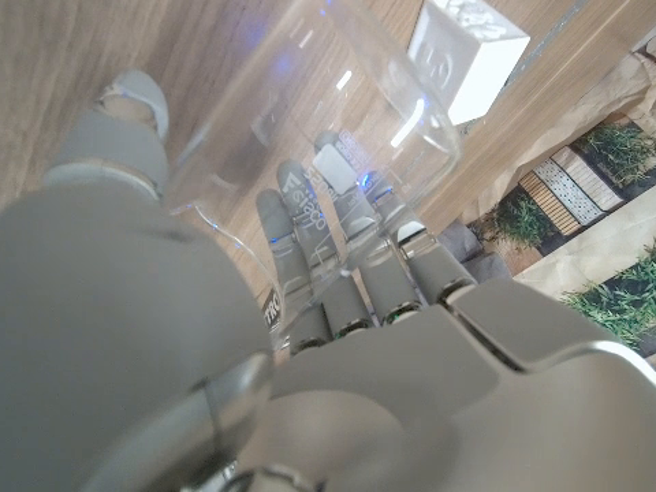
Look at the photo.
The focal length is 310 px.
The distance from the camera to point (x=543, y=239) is 494 millimetres.
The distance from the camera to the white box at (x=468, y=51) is 180 millimetres.
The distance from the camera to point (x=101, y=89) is 141 millimetres.
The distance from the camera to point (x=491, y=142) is 419 millimetres.
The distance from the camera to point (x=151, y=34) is 136 millimetres.
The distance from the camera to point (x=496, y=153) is 458 millimetres.
